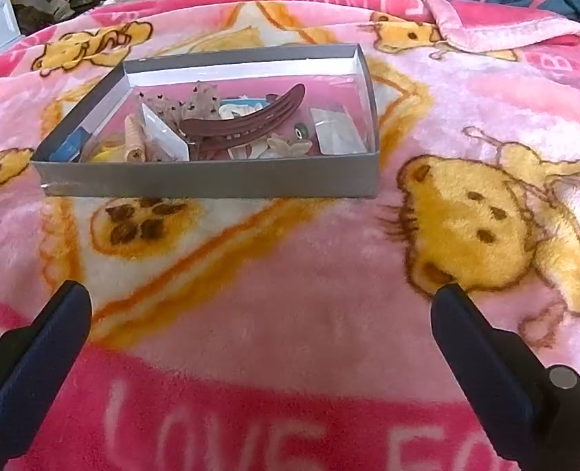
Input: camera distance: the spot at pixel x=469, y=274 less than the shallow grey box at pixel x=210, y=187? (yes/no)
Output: Yes
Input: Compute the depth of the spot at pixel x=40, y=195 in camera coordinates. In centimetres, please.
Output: Somewhere near 34.5 centimetres.
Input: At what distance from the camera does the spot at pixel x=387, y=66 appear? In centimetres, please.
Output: Somewhere near 45.5 centimetres.
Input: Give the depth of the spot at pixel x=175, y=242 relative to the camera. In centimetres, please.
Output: About 28.5 centimetres.
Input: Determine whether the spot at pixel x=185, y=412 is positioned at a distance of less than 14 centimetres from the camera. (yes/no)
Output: No
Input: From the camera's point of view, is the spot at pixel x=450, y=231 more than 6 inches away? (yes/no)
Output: Yes
